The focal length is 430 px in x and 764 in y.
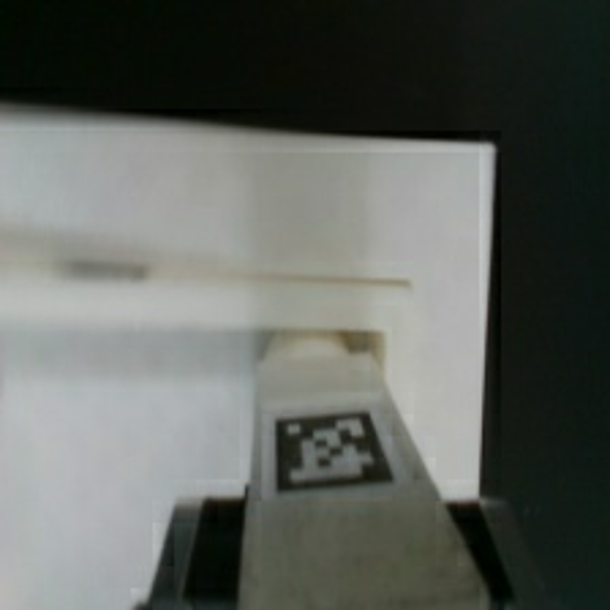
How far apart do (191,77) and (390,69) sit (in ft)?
0.200

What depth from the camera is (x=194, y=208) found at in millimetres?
109

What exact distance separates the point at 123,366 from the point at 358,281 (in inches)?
3.08

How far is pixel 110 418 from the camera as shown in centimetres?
14.0

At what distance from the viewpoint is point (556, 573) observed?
0.493 ft

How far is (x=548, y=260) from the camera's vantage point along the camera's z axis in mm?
139

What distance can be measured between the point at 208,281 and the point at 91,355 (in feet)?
0.173

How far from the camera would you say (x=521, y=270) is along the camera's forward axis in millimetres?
139

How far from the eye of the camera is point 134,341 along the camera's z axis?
137 millimetres

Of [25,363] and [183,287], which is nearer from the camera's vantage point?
[183,287]

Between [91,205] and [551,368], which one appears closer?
[91,205]

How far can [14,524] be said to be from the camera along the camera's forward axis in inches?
5.65

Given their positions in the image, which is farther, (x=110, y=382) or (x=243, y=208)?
(x=110, y=382)

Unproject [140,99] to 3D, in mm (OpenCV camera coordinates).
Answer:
(-52, -35, 132)

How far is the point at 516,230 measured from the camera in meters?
0.138

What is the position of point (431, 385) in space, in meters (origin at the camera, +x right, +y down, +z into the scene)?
(0.032, 0.013, 0.114)

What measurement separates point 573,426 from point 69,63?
0.572 ft

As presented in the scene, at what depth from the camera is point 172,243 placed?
0.359 feet

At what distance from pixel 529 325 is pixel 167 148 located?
4.54 inches

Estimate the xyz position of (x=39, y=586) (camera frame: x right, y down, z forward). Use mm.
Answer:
(-91, 55, 146)

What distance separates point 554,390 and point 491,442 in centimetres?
2.3
